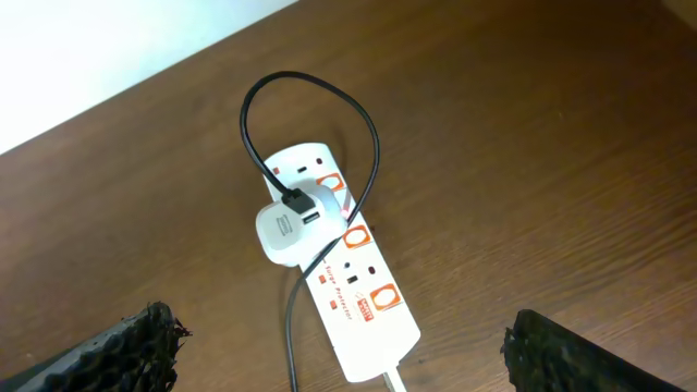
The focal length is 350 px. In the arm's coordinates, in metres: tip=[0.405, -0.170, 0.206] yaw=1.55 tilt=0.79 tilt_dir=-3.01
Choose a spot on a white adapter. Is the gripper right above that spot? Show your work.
White adapter: at (294, 233)
Going straight down, the gripper lands at: (383, 324)
Offset right in the picture: about -0.063 m
Offset up in the picture: about 0.065 m
Picture right, in the arm's axes = (cos(yaw), sin(yaw)) = (cos(1.55), sin(1.55)) = (0.021, 1.000)
Picture up, in the arm's axes = (-sin(yaw), cos(yaw)) = (-1.000, 0.021)
Move = offset right * picture right + offset up * picture up = -0.063 * (0.021, 1.000) + 0.065 * (-1.000, 0.021) = (-0.066, -0.062) m
Goal = tip + move = (0.405, -0.170) + (-0.066, -0.062) = (0.339, -0.232) m
Distance to move = sqrt((-0.066)^2 + (-0.062)^2) = 0.091 m
Lined up (within 0.02 m)? 0.091 >= 0.02, so no
